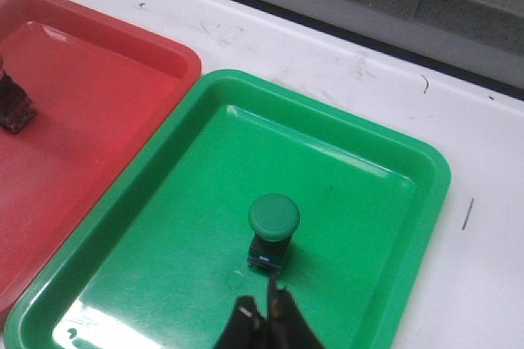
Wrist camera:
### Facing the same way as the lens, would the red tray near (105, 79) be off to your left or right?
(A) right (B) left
(B) left

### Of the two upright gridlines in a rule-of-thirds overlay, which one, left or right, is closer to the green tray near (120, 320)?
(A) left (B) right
(A) left

